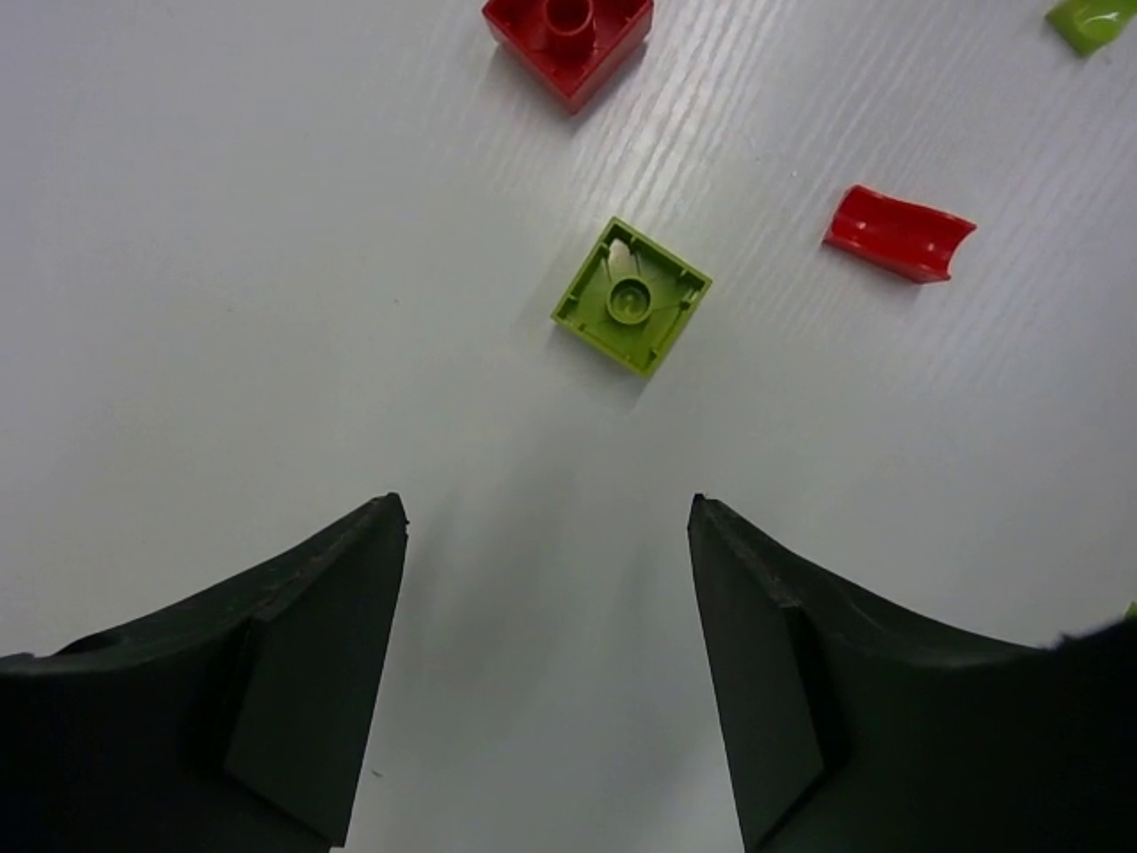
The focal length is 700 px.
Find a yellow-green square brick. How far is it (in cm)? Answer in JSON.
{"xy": [629, 302], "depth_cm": 19.8}
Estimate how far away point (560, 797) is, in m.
0.232
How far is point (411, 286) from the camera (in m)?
0.209
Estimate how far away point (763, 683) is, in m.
0.094
